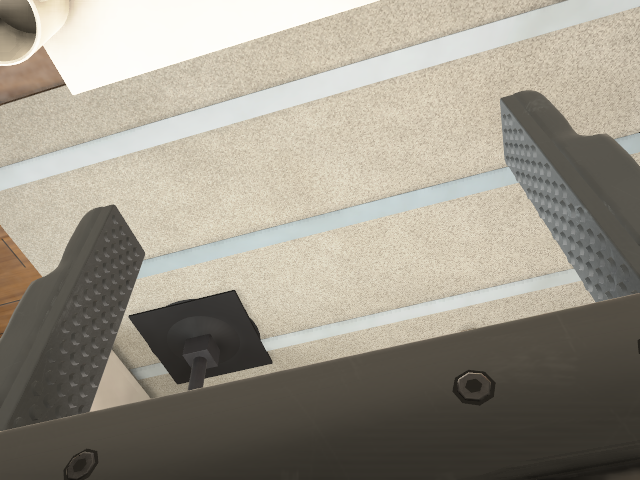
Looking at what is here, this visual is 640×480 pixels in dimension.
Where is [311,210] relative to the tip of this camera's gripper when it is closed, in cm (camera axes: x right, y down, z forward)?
(-2.4, -7.9, 157.0)

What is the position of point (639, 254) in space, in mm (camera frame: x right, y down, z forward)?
(52, 2, 87)

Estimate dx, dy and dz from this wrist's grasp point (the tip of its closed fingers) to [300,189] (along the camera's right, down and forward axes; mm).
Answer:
(-58, -142, 1520)

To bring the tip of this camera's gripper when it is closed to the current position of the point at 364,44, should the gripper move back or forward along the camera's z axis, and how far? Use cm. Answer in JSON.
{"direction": "forward", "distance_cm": 125.5}

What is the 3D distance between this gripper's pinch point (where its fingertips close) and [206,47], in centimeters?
48.3

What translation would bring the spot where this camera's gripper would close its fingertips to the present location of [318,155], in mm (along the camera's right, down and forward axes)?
(-1, -238, 1449)

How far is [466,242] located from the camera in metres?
1.83

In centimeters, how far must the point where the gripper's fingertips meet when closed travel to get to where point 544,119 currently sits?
6.4

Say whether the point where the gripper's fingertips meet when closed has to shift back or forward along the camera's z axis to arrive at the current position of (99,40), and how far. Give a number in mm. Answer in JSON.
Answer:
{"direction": "forward", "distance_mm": 417}

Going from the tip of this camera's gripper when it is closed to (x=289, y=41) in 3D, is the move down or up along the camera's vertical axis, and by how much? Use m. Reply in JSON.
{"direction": "up", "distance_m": 0.504}

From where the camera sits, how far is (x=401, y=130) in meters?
1.56

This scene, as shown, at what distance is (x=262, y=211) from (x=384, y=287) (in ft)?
1.79

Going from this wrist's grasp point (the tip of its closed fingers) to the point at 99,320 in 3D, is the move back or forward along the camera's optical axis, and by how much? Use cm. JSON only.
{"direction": "back", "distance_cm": 2.1}

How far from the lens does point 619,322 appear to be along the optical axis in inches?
2.47

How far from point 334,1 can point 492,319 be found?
1738 millimetres

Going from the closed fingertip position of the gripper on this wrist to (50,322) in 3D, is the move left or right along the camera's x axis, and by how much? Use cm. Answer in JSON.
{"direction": "left", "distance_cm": 5.6}

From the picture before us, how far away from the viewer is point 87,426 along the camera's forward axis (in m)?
0.07

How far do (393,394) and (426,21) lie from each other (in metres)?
1.46

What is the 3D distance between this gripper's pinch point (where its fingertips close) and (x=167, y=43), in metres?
0.49

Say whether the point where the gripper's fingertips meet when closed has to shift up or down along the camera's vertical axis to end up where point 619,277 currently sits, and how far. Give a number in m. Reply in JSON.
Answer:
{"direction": "down", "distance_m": 0.023}
